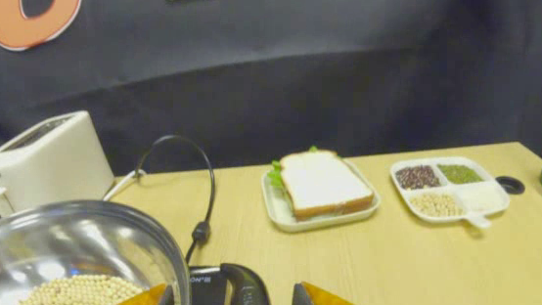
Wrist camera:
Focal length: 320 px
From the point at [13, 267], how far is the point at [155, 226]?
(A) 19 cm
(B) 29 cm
(A) 19 cm
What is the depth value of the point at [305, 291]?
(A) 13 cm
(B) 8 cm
(A) 13 cm
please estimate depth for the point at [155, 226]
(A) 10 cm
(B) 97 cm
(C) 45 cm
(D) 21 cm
(D) 21 cm
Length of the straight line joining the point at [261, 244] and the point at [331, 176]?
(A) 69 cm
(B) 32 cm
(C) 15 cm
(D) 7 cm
(C) 15 cm
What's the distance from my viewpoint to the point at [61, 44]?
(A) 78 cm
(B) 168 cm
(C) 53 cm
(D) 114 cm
(C) 53 cm
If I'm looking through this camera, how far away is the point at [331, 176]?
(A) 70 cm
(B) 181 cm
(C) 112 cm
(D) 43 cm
(D) 43 cm
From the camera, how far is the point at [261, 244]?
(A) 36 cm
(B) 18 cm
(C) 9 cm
(A) 36 cm
